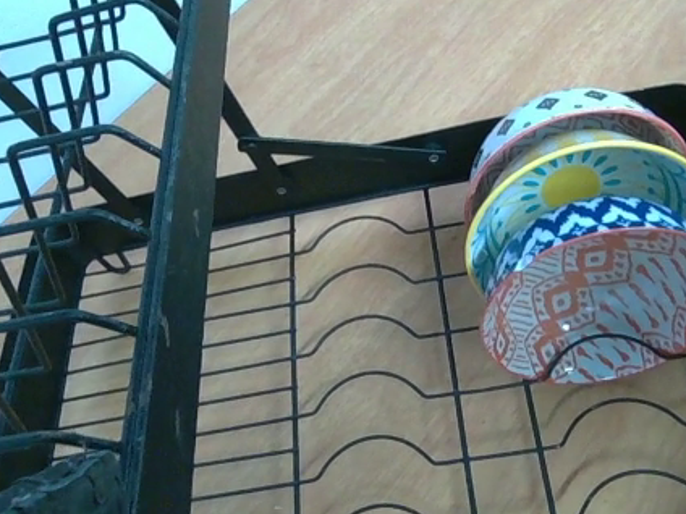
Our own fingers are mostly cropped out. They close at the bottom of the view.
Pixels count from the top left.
[INFO] fingertip-to-dish rack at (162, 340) distance (centimeters): 5.9
[INFO] gripper lateral delta to the bowl at (610, 286) (centimeters): right by 10.3
[INFO] the bowl at (610, 286) approach-axis distance ahead of gripper (centimeters): 23.6
